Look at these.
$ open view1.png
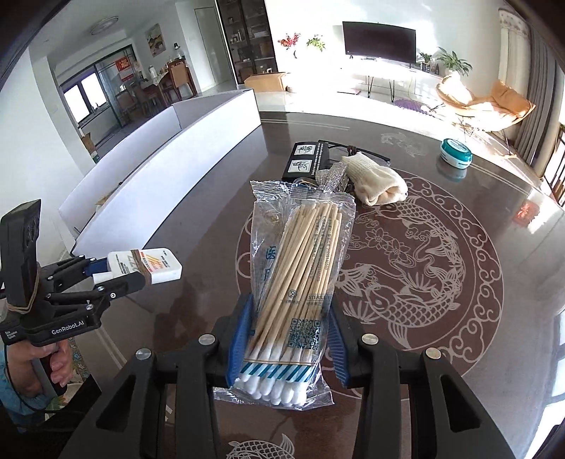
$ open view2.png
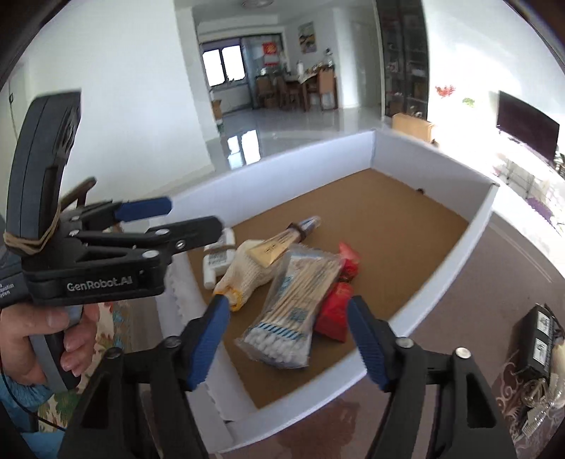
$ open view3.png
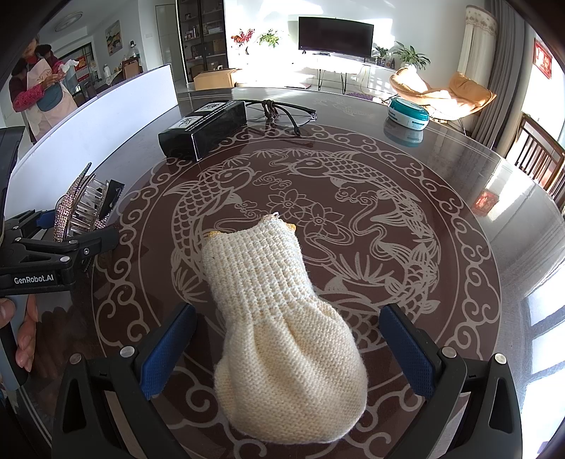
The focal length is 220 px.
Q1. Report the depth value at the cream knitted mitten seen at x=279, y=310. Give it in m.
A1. 0.083

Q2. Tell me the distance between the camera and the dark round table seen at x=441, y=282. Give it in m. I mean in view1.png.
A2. 0.208

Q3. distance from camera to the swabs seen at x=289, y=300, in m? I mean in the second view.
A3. 0.204

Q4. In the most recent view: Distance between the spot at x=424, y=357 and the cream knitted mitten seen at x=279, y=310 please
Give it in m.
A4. 0.060

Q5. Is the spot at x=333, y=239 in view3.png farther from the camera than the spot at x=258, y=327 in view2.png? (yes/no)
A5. No.

